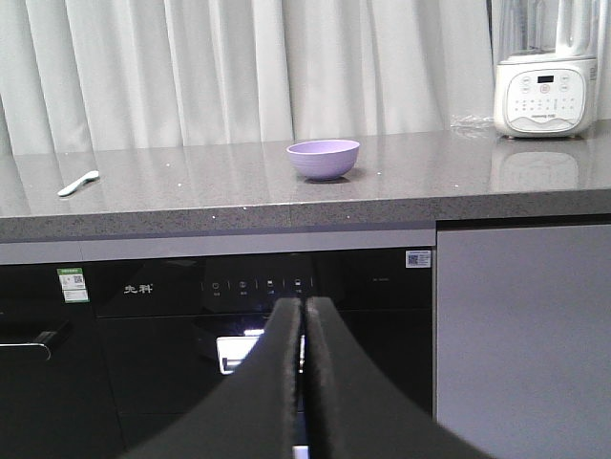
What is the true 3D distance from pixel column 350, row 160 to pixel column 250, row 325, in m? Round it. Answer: 0.34 m
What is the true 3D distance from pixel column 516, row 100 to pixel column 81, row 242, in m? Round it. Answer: 0.91 m
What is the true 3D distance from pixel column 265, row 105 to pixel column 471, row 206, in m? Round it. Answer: 0.76 m
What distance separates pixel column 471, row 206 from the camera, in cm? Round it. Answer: 71 cm
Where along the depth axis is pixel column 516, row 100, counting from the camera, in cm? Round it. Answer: 102 cm
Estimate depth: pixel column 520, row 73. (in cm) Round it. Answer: 101 cm
